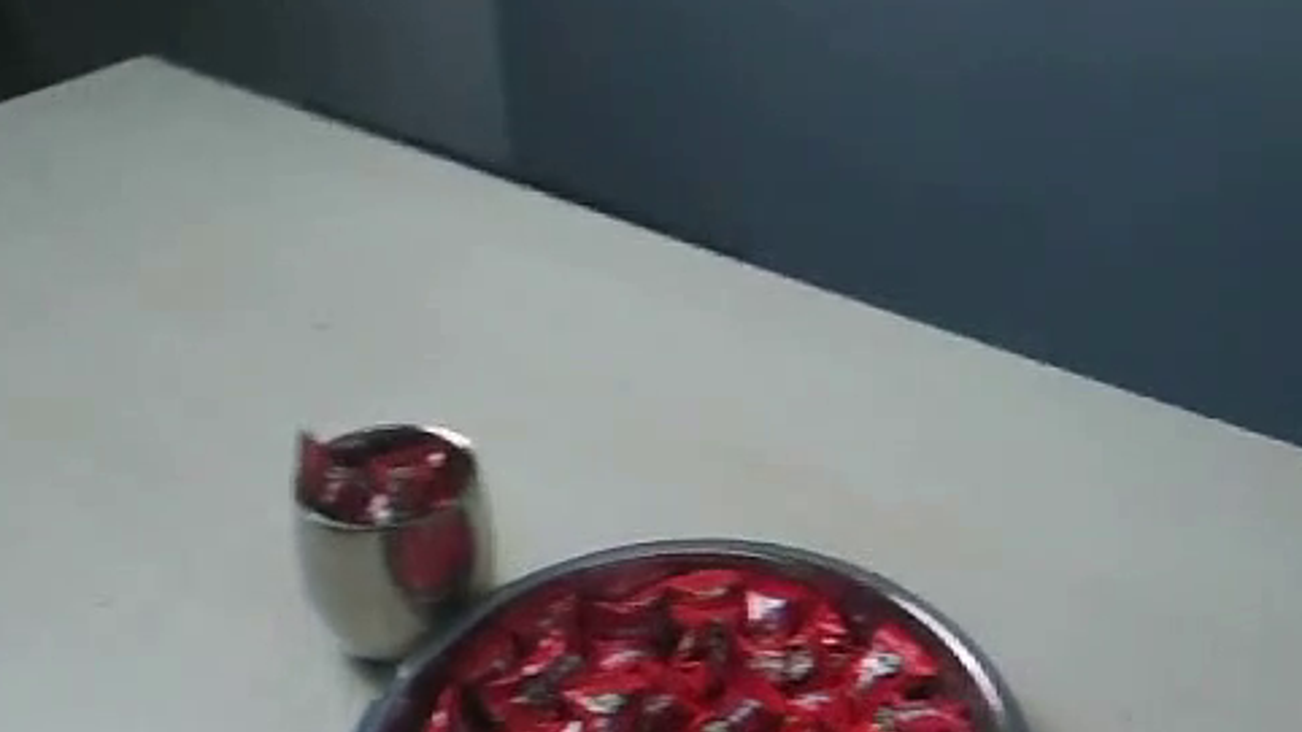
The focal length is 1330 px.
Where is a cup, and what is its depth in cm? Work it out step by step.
Pixel: (382, 584)
Opposite edges: (302, 559), (490, 521)
Apparent span = sqrt((490 - 302)^2 + (559 - 521)^2) = 192 px
Real span: about 6.8 cm
Depth = focal length * real span / apparent span = 1330 * 6.8 / 192 = 47.1 cm
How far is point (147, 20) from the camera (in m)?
1.430
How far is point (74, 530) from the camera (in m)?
0.583
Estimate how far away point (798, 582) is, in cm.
53.9
